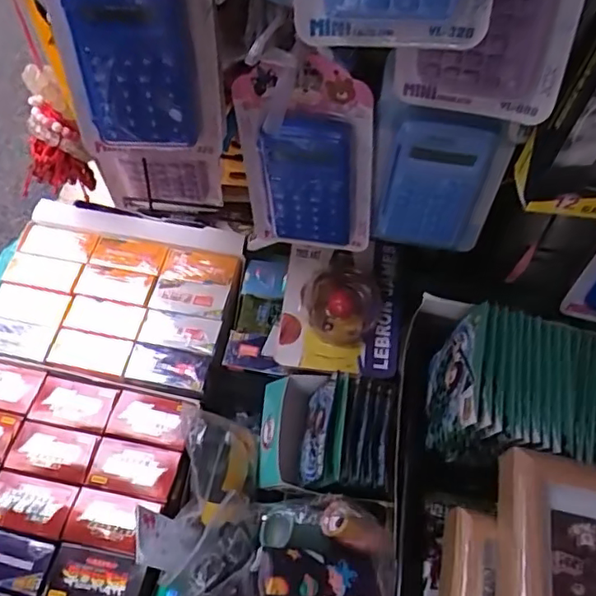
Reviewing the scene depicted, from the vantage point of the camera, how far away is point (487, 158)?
369mm

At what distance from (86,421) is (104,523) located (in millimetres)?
88

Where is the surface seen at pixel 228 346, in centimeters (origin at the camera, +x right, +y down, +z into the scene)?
(-6.4, 4.4, 52.8)

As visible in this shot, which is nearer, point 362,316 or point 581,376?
point 581,376

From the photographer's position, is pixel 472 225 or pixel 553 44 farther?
pixel 472 225

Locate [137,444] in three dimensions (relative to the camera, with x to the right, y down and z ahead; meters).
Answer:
(-0.133, 0.121, 0.476)

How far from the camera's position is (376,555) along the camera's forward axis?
43.1cm

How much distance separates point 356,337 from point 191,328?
6.10 inches

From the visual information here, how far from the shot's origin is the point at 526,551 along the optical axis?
32.1 cm

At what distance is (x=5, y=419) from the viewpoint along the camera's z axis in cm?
48.7

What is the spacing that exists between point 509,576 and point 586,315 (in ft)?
0.710

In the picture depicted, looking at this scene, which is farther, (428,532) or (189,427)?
(189,427)

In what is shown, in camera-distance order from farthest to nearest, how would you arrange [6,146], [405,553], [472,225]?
[6,146], [472,225], [405,553]

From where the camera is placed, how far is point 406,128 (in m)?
0.359

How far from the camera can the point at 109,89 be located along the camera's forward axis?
0.328 m

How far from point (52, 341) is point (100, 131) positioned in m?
0.252

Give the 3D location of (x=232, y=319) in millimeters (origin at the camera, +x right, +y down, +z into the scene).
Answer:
(-62, 21, 547)

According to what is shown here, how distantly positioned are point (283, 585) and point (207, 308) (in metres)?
0.256

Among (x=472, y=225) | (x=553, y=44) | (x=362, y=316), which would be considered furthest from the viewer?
(x=362, y=316)

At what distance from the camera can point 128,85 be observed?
1.063ft

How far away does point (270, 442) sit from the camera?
1.587 feet

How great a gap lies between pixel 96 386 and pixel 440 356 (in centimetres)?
29.3

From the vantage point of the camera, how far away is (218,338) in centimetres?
53.1
